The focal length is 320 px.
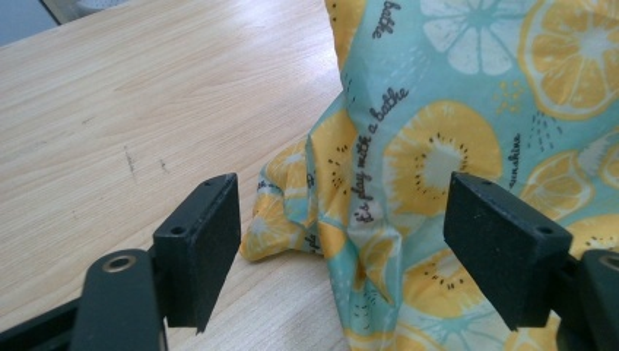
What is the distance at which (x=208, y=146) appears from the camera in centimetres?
23.3

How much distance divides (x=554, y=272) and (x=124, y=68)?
359 millimetres

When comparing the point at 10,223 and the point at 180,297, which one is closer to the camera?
the point at 180,297

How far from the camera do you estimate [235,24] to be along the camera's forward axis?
1.104ft

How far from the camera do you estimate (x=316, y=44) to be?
29.8 centimetres

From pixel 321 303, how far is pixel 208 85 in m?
0.21

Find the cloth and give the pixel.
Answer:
[438, 110]

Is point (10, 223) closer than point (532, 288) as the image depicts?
No

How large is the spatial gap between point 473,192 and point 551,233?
0.072 feet

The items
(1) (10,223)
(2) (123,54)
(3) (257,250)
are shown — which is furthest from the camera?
(2) (123,54)

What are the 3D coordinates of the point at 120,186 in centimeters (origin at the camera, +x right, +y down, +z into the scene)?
(-13.2, 0.7, 22.0)

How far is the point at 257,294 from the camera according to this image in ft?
0.54

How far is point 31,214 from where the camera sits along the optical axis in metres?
0.21

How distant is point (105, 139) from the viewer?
0.819 ft

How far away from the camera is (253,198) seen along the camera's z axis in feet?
0.66

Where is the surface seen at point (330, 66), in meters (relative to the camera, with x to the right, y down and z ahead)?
(0.018, -0.095, 0.276)

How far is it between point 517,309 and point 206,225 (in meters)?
0.07

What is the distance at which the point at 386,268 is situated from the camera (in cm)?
13.2
